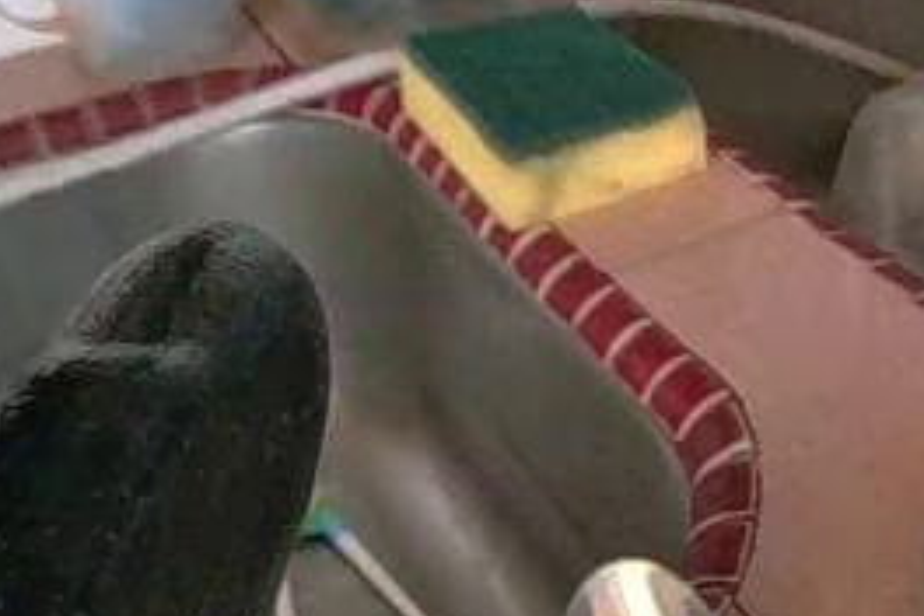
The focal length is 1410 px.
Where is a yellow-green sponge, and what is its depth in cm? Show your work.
Position in the image: (554, 113)
Edge pixels: (433, 141), (686, 85)
Size in pixels = √((686 − 433)² + (141 − 85)²) = 259 px
Physical size ≈ 8.2 cm
Depth = focal length × physical size / size in pixels = 1410 × 8.2 / 259 = 44.6 cm
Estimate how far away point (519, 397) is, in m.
0.431
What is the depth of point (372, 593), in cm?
49.0
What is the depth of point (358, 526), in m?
0.515
